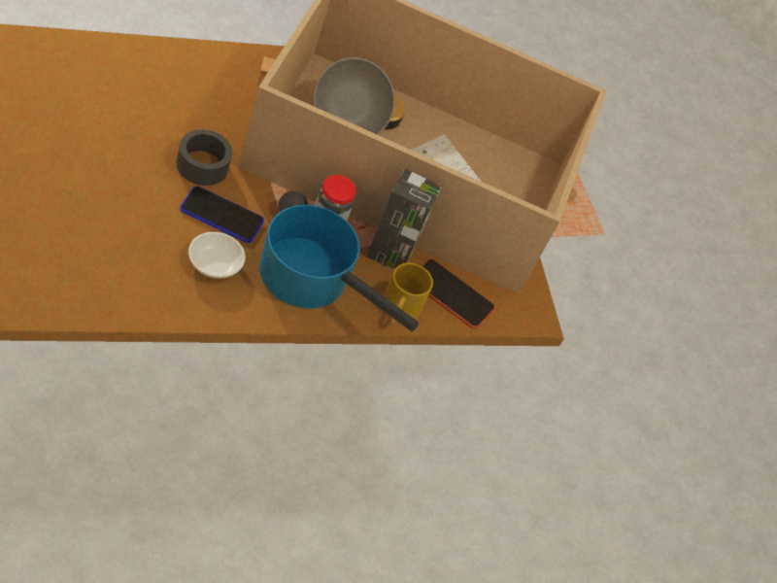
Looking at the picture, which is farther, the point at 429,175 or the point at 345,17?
the point at 345,17

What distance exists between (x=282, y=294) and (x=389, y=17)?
666mm

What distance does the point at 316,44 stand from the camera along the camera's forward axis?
289.3 centimetres

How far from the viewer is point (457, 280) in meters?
2.638

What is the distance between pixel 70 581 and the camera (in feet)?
9.995

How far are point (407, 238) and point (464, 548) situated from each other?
1099 millimetres

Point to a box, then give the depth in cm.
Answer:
(403, 220), 251.8 cm

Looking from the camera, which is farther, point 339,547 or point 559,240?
point 559,240

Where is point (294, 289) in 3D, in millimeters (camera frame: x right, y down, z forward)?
(-168, -4, 2467)

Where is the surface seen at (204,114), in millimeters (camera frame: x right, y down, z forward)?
(-366, -353, 2739)

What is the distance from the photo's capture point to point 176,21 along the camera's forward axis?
4.217 meters

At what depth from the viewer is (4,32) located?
8.959ft

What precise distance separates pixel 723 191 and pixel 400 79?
6.026 ft

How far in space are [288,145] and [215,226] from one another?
0.207 metres

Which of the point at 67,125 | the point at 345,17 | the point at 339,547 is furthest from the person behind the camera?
the point at 339,547

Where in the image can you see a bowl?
(217,255)

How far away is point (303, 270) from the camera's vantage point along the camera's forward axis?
2.557 metres

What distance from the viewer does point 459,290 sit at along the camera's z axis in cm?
262.4

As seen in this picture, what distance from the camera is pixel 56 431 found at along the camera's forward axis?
10.700 ft
